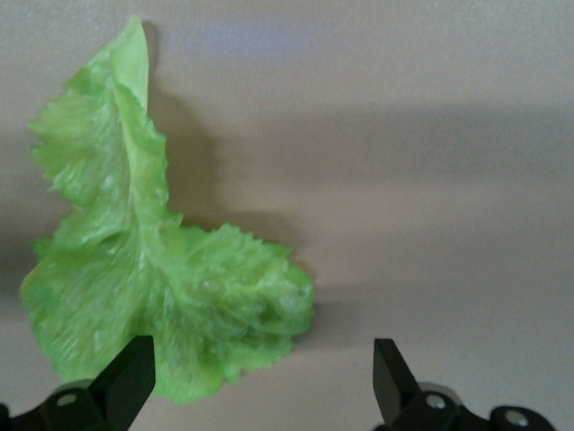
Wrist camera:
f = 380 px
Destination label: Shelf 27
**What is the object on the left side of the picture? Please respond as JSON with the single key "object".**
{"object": "lettuce leaf"}

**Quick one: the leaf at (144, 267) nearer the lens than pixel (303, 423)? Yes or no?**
Yes.

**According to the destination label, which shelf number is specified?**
Shelf 27

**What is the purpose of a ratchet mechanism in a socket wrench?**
It allows the handle to swing back freely while turning the fastener in only one direction.

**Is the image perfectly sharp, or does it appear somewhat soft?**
Somewhat soft

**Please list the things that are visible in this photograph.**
Green leaf, two black gripper fingers, plain surface

